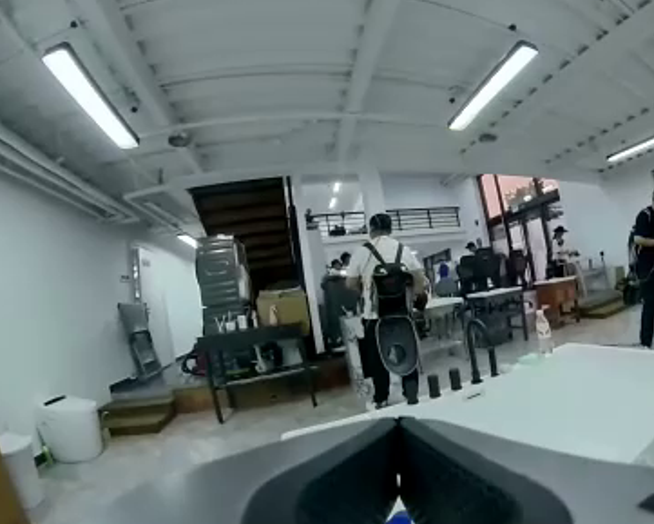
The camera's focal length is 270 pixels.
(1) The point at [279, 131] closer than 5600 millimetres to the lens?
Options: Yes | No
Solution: Yes
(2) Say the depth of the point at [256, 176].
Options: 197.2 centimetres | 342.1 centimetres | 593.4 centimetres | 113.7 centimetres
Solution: 342.1 centimetres
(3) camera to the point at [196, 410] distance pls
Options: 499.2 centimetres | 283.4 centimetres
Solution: 283.4 centimetres
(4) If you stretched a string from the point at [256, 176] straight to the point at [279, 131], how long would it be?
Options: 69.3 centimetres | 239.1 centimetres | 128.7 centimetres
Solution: 69.3 centimetres
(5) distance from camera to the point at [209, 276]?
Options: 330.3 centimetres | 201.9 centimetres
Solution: 330.3 centimetres
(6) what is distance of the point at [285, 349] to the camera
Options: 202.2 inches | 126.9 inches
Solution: 126.9 inches
